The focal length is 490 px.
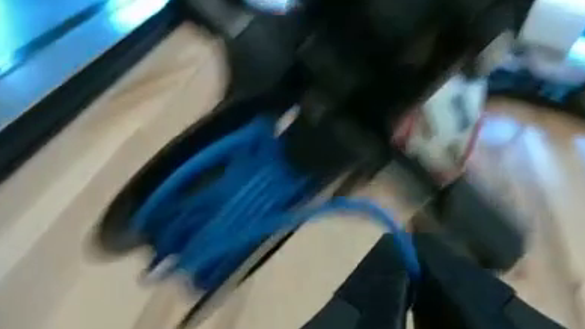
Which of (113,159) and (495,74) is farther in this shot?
(495,74)

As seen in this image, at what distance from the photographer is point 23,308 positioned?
304mm

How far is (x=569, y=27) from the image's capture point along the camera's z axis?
9.175 feet

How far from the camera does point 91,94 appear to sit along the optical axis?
48.2cm

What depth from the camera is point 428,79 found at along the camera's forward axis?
0.166 metres

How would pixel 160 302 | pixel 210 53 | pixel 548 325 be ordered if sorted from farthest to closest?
pixel 210 53 > pixel 160 302 > pixel 548 325

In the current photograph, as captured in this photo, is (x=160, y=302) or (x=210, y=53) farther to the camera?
(x=210, y=53)

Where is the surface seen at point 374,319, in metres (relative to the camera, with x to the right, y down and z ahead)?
(0.011, 0.021, 0.064)

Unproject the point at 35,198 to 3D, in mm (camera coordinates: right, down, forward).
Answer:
(-185, 25, 376)

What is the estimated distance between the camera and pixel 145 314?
30.8 centimetres

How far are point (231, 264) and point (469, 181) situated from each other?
0.085 meters

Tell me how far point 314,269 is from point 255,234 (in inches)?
8.77

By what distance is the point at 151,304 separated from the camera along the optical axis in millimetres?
315

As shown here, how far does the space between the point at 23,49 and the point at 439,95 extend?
7.397 feet

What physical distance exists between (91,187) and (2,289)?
0.099m

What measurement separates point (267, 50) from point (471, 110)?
0.265 m

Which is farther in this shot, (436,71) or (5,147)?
(5,147)

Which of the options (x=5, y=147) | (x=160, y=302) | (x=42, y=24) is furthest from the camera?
(x=42, y=24)

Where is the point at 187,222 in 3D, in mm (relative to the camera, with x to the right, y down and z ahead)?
(-27, 15, 133)

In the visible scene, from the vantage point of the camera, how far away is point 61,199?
0.377m

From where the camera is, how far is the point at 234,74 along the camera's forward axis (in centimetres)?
17.6

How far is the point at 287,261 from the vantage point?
0.352 metres

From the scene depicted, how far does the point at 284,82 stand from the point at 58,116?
13.20 inches
